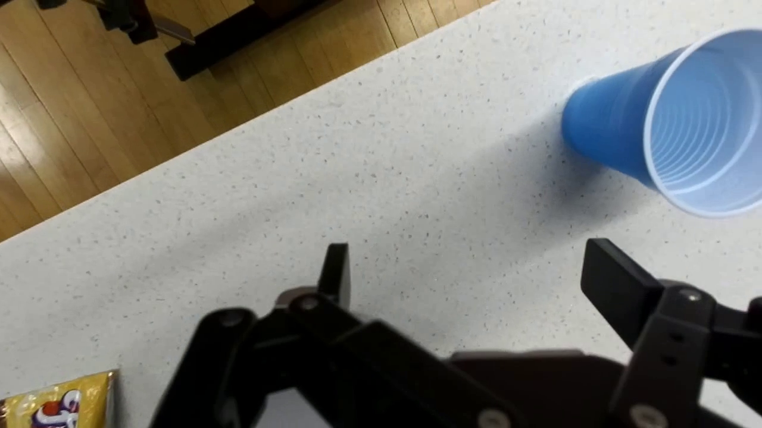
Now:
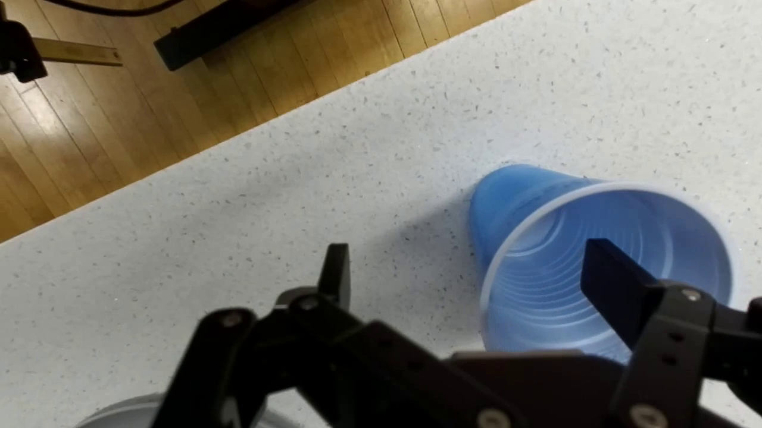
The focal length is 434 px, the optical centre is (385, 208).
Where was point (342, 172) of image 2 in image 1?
[458, 93]
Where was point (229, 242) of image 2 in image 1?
[357, 160]
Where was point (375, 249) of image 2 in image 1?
[483, 161]
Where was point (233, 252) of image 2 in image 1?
[360, 170]
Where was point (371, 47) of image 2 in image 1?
[373, 56]
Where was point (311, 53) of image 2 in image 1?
[315, 63]
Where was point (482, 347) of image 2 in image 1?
[571, 248]
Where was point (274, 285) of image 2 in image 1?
[394, 200]
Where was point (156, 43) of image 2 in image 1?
[167, 54]
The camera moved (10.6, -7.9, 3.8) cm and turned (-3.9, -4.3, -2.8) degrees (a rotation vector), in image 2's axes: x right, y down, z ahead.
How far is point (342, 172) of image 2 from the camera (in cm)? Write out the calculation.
Match in image 1: (458, 93)
Lens distortion: small
Corrected for the turn = (458, 93) rotated by (3.9, 4.3, 2.8) degrees = (500, 63)
Shift in x = 500 - 342 = 158 px
Pixels from centre = 500 - 385 = 115 px
Depth = (focal length * move right - pixels from centre * move ahead) / shift = (434 * 10.6 - 115 * 3.8) / 158 = (4600.4 - 437) / 158 = 4163.4 / 158 = 26.4 cm
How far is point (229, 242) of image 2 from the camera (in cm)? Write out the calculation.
Match in image 1: (357, 160)
Lens distortion: small
Corrected for the turn = (357, 160) rotated by (3.9, 4.3, 2.8) degrees = (393, 129)
Shift in x = 393 - 229 = 164 px
Pixels from centre = 393 - 385 = 8 px
Depth = (focal length * move right - pixels from centre * move ahead) / shift = (434 * 10.6 - 8 * 3.8) / 164 = (4600.4 - 30.4) / 164 = 4570 / 164 = 27.9 cm
